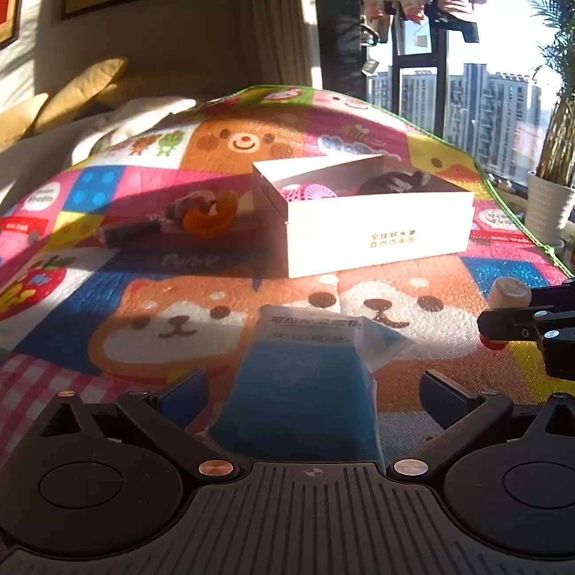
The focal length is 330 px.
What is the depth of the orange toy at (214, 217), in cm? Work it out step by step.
True size ≈ 6.3 cm
Opposite edges: (187, 231), (237, 206)
Size in the image = √((237 - 187)² + (231 - 206)²) = 56 px
Depth = focal length · true size / size in the image = 330 · 6.3 / 56 = 37.1 cm
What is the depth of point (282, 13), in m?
0.737
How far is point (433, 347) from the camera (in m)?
0.212
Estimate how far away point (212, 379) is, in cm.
19.0
